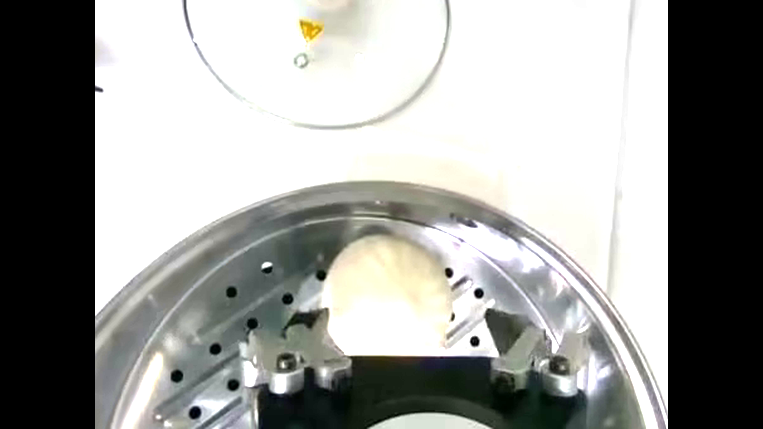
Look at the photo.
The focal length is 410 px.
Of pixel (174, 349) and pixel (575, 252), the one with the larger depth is pixel (575, 252).
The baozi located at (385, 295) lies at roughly 21.4 cm from the camera.
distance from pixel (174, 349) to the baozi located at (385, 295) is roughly 12.6 cm
